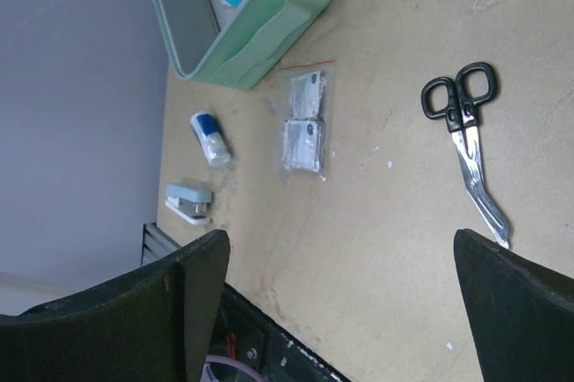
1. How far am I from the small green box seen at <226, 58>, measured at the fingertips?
33.0 cm.
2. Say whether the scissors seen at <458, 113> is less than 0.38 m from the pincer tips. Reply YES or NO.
YES.
